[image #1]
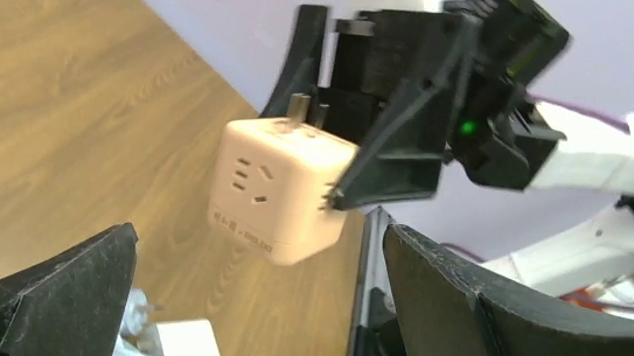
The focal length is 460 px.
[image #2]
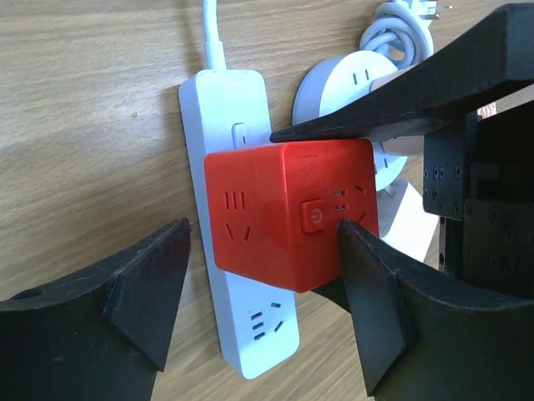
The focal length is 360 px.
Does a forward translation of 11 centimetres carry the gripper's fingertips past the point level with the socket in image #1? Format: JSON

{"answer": true}

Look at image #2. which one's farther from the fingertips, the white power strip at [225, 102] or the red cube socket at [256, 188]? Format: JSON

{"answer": "white power strip"}

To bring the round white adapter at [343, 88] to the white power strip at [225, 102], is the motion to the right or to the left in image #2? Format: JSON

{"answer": "left"}

